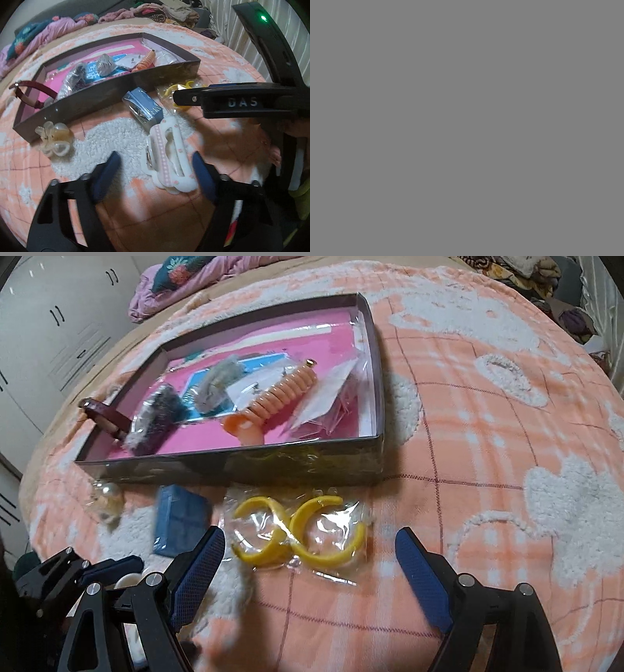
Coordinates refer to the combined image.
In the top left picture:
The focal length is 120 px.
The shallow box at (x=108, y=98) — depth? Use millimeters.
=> ~134 millimeters
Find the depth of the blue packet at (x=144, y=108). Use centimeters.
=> ~11.9 centimeters
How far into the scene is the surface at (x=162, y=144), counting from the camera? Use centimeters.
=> ~10.2 centimeters
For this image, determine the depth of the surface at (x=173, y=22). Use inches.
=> ~46.1 inches
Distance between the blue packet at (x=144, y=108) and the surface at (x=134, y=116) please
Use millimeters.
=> ~30 millimeters
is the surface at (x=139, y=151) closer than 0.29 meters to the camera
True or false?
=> true
